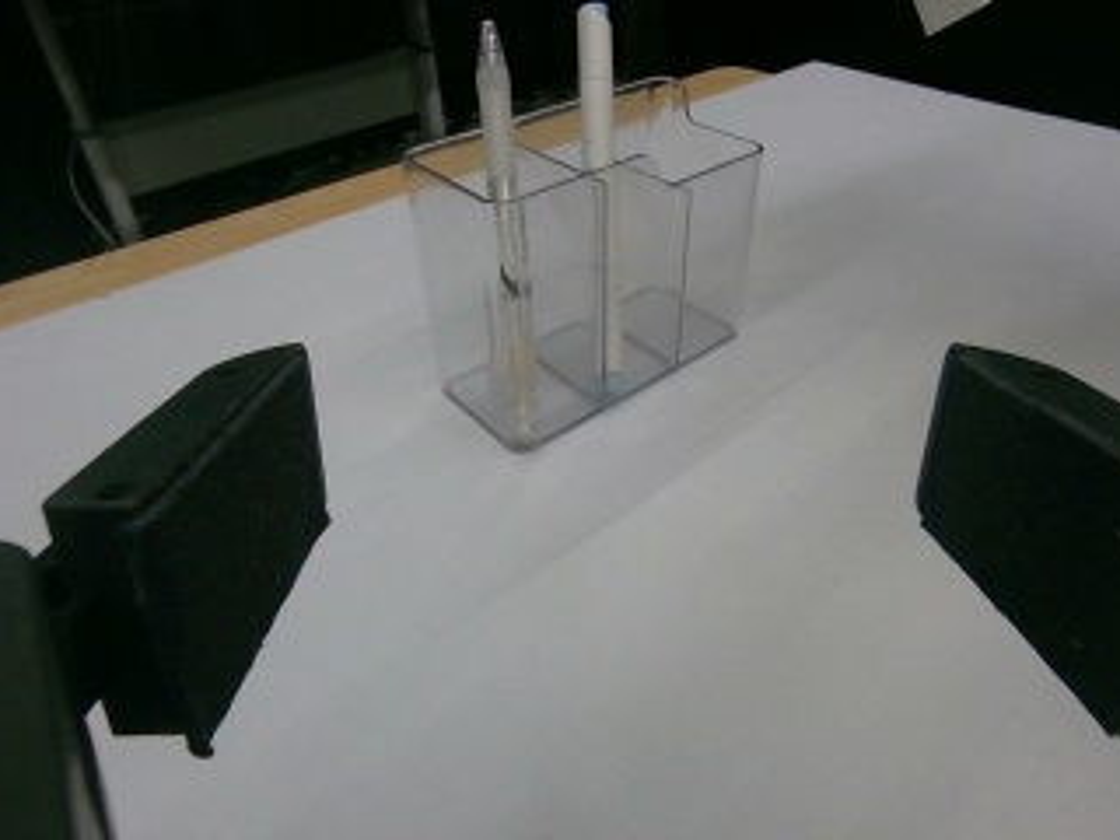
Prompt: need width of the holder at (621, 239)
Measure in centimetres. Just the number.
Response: 13.3

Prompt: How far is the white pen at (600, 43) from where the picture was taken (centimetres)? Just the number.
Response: 27.9

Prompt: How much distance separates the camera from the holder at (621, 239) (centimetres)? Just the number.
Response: 26.5

